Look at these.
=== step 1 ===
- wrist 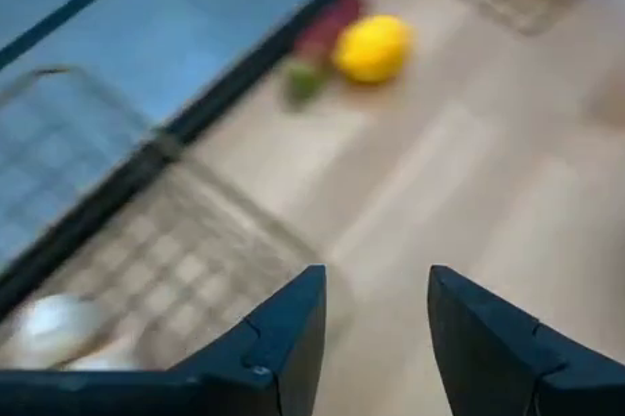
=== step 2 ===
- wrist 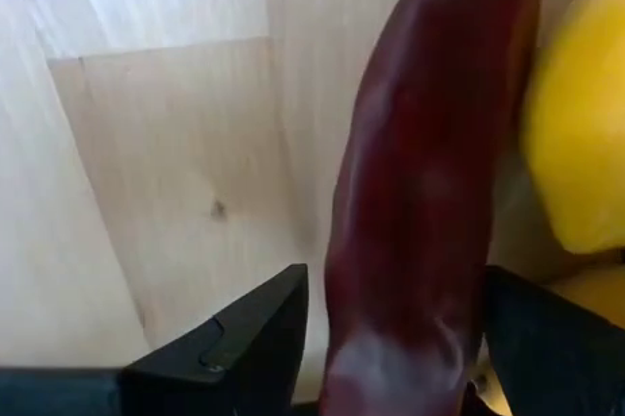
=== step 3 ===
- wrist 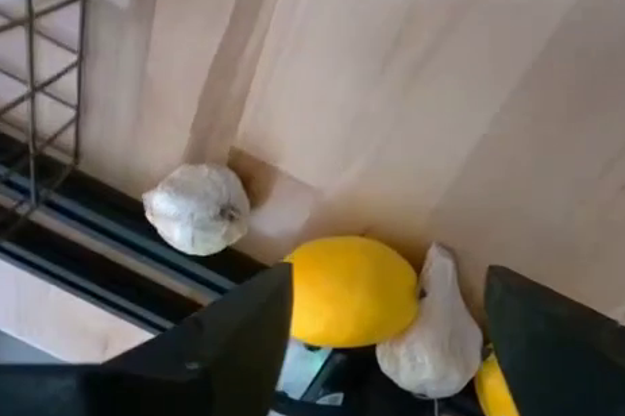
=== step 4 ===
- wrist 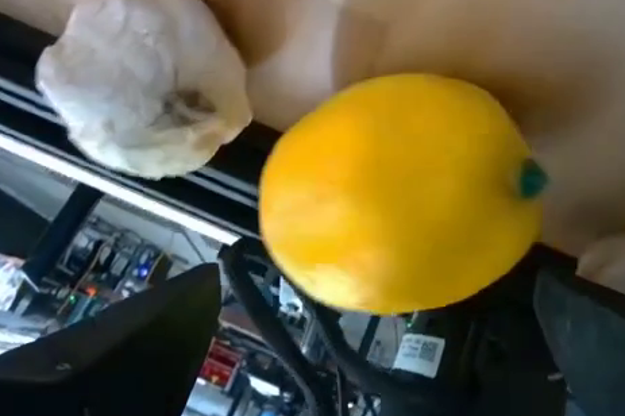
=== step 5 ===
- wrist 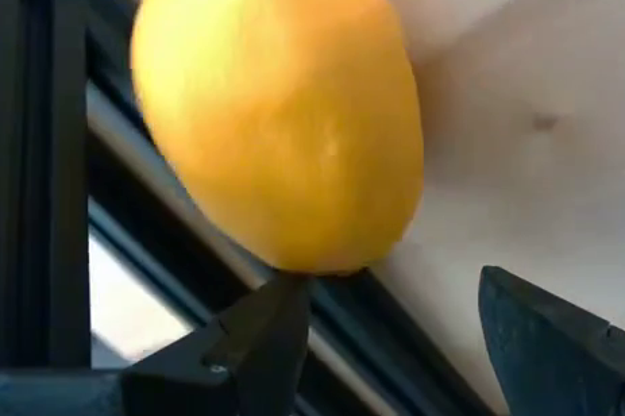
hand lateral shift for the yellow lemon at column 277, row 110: left 2.2 cm
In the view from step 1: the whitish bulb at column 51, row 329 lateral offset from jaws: left 18.9 cm
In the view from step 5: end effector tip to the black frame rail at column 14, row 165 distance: 8.4 cm
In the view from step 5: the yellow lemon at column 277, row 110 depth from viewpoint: 8.2 cm
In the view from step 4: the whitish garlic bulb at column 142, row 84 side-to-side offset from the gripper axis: left 4.7 cm
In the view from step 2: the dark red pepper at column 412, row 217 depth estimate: 8.3 cm
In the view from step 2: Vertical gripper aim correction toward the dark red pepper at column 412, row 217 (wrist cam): up
